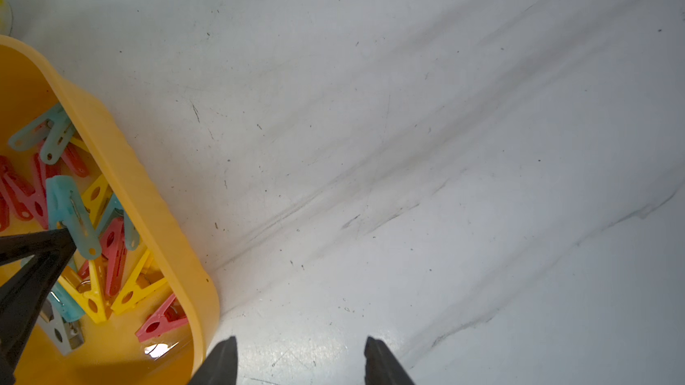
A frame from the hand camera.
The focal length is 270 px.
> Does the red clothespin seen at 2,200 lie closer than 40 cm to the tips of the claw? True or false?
true
